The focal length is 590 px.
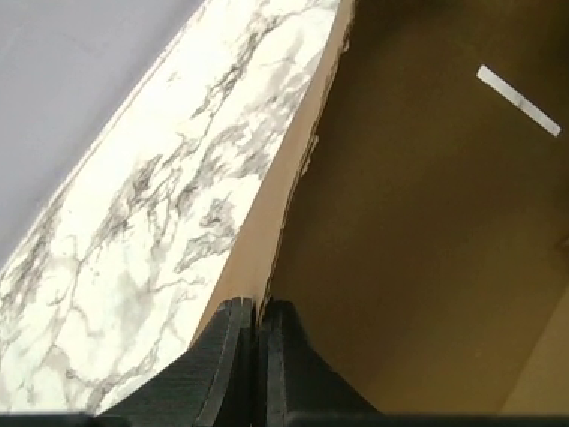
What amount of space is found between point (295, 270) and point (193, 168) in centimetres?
29.9

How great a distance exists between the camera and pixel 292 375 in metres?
0.09

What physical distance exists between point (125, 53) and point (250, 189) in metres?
0.19

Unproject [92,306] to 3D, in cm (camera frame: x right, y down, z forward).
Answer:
(-16.5, 8.0, 50.0)

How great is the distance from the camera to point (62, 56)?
1.579 ft

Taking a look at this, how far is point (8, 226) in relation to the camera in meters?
0.58

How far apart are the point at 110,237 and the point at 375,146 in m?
0.38

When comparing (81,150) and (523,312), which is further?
(81,150)

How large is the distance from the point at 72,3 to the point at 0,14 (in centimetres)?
5.2

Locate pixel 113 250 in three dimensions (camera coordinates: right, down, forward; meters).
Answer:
(-0.146, 0.032, 0.498)

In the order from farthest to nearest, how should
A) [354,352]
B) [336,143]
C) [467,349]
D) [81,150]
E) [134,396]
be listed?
[81,150]
[467,349]
[354,352]
[336,143]
[134,396]

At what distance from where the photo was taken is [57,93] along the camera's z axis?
504 mm

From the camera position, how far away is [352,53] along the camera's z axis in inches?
6.37

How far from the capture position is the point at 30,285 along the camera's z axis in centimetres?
56.3

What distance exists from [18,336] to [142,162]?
0.22m

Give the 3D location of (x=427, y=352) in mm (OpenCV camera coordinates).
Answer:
(54, 53, 220)

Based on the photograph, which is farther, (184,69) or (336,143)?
(184,69)

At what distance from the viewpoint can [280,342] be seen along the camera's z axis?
10.7 cm

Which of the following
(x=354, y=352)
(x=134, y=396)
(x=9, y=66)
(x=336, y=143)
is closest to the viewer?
(x=134, y=396)

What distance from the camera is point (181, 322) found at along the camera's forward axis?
1.414 ft

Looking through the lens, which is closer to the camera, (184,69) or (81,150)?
(184,69)

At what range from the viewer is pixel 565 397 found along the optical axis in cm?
26.1

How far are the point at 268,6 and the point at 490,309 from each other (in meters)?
0.30
